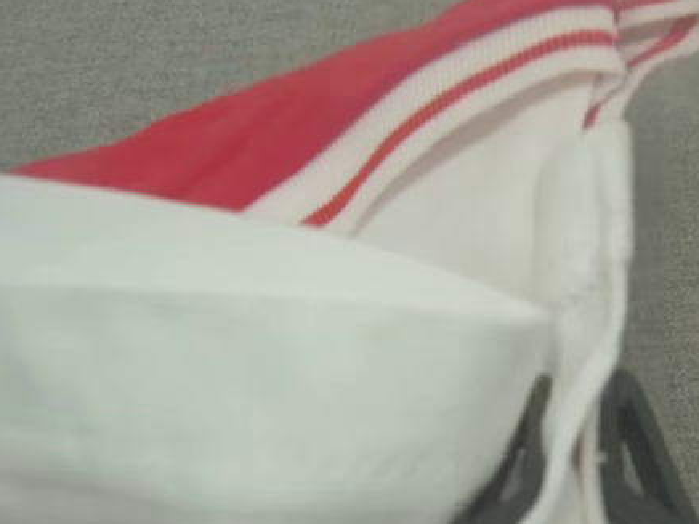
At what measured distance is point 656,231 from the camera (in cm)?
15.2

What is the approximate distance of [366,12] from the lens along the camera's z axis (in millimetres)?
218

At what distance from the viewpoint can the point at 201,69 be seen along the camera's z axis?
0.216 meters

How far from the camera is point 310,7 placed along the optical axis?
226 millimetres

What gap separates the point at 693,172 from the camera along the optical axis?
160 mm

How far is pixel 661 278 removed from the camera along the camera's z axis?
0.145 m
